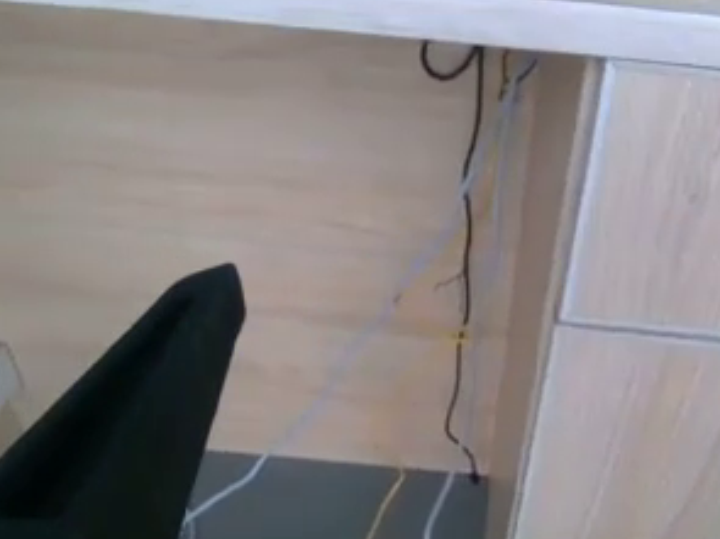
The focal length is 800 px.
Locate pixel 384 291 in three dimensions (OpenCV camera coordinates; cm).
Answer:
(3.5, 2.9, 105.6)

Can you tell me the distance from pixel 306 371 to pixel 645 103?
0.959m

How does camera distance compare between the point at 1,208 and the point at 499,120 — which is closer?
the point at 499,120

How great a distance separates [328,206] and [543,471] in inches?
24.35

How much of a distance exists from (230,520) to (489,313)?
51.9 centimetres

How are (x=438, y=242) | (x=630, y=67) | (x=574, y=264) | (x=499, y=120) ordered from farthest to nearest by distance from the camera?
(x=438, y=242) > (x=499, y=120) > (x=574, y=264) > (x=630, y=67)

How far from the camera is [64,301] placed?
1.179 metres

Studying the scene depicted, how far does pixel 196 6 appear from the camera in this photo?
0.914ft

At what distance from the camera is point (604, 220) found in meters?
0.296

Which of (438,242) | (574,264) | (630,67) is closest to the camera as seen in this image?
(630,67)

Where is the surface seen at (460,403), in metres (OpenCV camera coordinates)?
(0.143, 0.190, 1.143)

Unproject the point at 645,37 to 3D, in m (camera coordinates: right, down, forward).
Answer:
(0.089, -0.072, 0.249)

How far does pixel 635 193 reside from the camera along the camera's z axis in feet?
0.940

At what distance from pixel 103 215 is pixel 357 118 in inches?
13.98

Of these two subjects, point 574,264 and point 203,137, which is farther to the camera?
point 203,137

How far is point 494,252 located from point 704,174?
685mm

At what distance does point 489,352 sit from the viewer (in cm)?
105.8

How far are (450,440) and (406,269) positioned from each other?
12.78 inches

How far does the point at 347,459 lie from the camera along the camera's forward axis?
51.22 inches

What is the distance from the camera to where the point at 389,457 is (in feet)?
4.199

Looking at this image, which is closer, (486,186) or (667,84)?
(667,84)

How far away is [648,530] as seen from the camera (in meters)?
0.432

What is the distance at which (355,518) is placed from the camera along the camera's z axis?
1.215 meters
